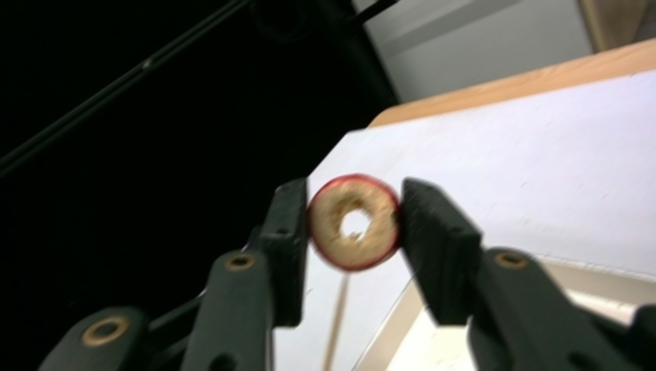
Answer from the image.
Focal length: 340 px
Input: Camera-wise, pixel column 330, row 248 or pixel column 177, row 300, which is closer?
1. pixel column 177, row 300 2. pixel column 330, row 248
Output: 2
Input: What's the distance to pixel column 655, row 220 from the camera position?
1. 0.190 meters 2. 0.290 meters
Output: 1
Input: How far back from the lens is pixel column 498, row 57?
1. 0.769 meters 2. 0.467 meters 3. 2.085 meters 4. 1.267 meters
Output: 4
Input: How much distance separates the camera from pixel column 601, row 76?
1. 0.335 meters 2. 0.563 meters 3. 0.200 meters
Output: 1
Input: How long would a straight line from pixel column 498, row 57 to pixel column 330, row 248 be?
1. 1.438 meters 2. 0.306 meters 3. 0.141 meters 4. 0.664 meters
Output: 1
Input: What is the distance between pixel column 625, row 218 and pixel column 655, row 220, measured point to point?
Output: 0.013 meters
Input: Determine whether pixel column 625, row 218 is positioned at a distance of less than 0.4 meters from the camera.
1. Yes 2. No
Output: 1
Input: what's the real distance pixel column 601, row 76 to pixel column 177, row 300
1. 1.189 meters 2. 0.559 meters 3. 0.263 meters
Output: 1
